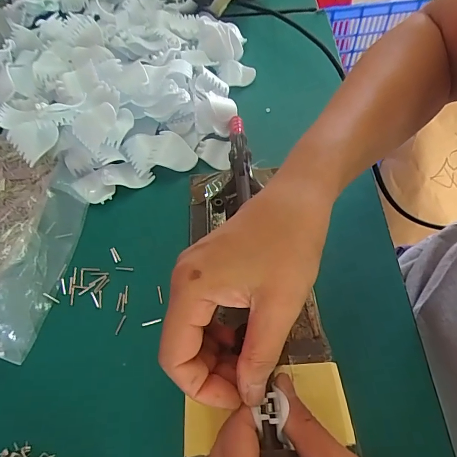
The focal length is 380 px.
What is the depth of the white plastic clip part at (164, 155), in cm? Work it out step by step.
Opposite edges: (126, 158), (194, 152)
True span: about 6.8 cm
Span in pixels = sqrt((194 - 126)^2 + (158 - 152)^2) = 68 px
Distance = focal length * true span / span in pixels = 380 * 6.8 / 68 = 38.0 cm
